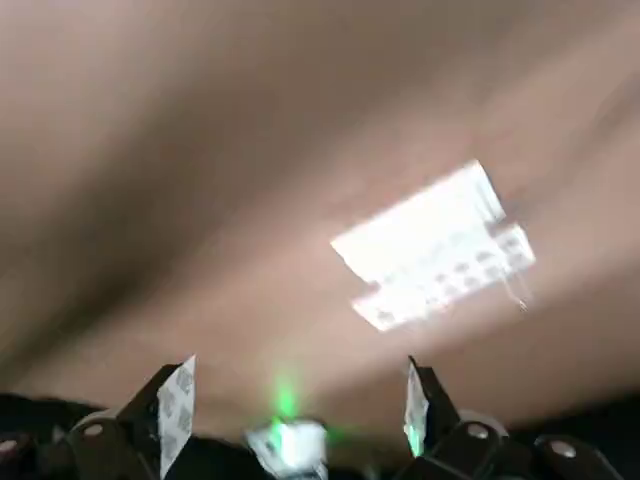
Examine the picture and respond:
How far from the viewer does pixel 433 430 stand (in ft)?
0.354

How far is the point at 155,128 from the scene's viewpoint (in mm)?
323

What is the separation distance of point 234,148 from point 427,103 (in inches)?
6.66

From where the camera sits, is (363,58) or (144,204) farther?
(144,204)

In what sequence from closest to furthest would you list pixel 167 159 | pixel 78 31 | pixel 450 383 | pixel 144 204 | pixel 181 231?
pixel 78 31 → pixel 167 159 → pixel 144 204 → pixel 181 231 → pixel 450 383

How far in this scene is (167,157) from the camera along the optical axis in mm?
344

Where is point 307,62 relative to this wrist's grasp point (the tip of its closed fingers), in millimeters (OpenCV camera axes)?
(-3, -191, 140)

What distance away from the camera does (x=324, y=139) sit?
1.119 feet

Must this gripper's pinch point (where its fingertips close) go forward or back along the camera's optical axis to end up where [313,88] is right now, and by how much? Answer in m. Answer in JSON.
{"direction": "forward", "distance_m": 0.153}

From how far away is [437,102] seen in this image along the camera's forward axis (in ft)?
1.042

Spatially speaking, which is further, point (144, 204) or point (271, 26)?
point (144, 204)

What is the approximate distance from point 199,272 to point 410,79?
31.3 centimetres

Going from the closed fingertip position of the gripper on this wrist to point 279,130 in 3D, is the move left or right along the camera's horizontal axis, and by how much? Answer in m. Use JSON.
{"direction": "left", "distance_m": 0.028}

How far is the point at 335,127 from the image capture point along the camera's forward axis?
0.333 metres

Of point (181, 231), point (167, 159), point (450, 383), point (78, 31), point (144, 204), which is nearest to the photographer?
point (78, 31)

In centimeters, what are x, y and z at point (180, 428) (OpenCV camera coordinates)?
(-6.6, 8.5, 17.9)

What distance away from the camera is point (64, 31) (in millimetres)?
264

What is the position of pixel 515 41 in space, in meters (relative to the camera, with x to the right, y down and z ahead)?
(0.143, -0.150, 0.283)

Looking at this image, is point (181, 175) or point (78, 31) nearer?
point (78, 31)

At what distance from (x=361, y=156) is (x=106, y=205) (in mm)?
251

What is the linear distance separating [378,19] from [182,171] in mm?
209

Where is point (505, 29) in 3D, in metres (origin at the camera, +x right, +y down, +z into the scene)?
(0.133, -0.157, 0.279)

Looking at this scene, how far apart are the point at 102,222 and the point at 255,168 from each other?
17.2cm

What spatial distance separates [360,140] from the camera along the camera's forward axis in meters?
0.343

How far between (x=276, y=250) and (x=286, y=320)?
0.488 feet

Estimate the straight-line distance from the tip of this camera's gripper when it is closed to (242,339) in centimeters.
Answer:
45.3

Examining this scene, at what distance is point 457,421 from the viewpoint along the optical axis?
0.111m
